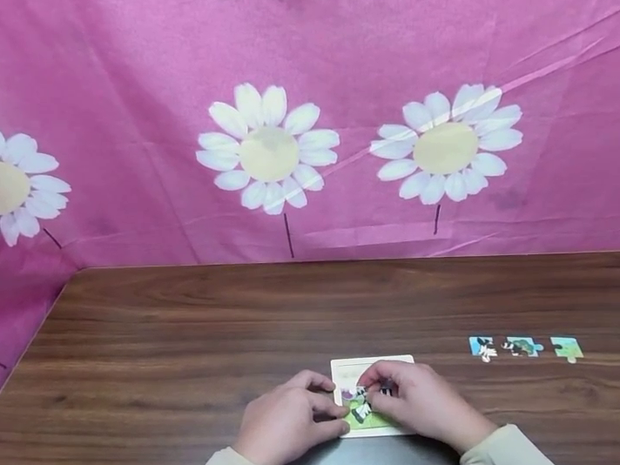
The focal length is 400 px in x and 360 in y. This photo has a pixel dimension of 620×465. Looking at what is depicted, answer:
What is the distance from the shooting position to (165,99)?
46.1 centimetres

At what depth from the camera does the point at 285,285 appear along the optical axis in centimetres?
65.1

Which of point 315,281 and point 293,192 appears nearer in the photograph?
point 293,192

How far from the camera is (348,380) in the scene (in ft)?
1.672

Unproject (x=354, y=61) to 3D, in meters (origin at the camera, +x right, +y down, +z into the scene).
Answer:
(0.047, -0.202, 0.455)

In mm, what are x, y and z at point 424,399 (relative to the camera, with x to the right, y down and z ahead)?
(120, 194, 410)

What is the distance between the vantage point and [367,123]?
1.714 feet

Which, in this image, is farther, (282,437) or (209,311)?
(209,311)

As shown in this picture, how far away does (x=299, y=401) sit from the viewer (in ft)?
1.341

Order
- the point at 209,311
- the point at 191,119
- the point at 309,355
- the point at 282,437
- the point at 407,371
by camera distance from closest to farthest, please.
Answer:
the point at 282,437
the point at 407,371
the point at 191,119
the point at 309,355
the point at 209,311

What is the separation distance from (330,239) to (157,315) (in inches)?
11.86

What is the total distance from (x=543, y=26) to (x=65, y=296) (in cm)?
76.2

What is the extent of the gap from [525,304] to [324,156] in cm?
37.3

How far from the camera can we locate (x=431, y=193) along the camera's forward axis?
59.2cm

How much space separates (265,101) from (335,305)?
333mm

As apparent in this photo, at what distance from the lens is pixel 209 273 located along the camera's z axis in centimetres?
68.4

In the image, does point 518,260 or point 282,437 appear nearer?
point 282,437

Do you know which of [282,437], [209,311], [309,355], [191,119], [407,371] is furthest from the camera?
[209,311]

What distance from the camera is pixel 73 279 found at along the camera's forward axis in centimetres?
68.0

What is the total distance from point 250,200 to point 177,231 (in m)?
0.153

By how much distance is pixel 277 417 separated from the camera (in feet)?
1.285

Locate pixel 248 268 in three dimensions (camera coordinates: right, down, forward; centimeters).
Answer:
(-10.7, 7.1, 68.8)

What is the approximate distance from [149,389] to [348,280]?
1.128 ft
